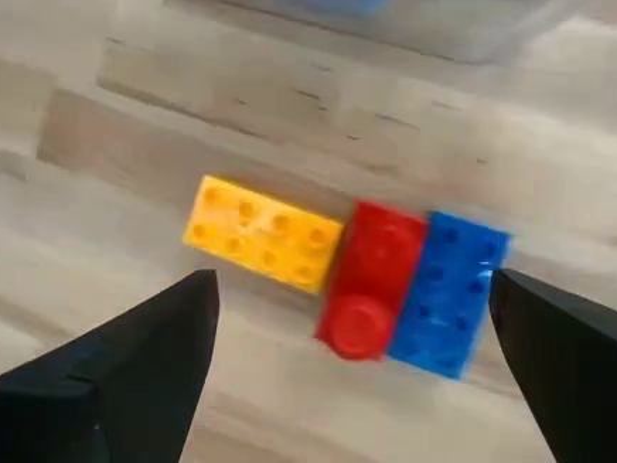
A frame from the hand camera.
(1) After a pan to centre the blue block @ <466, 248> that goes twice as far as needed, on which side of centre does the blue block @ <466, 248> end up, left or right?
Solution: left
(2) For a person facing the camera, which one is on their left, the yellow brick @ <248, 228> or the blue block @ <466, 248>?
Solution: the blue block
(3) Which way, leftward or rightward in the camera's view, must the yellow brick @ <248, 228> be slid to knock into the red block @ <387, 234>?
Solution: rightward
